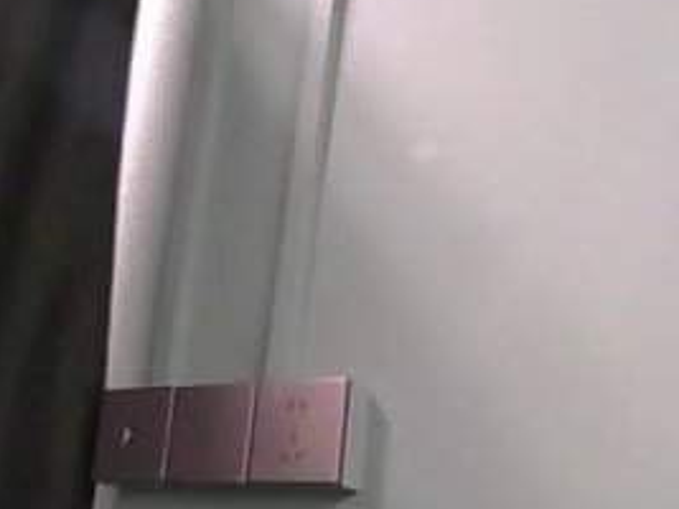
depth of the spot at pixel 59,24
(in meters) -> 1.005 meters from the camera.
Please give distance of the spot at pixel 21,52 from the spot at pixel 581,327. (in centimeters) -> About 58.3 centimeters.
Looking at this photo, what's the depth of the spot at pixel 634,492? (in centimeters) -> The spot at pixel 634,492 sits about 68.8 centimeters away.
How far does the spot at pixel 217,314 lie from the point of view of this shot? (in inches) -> I'd say 36.5 inches.
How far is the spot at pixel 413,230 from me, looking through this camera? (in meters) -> That's 0.854 meters.
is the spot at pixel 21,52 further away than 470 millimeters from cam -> Yes
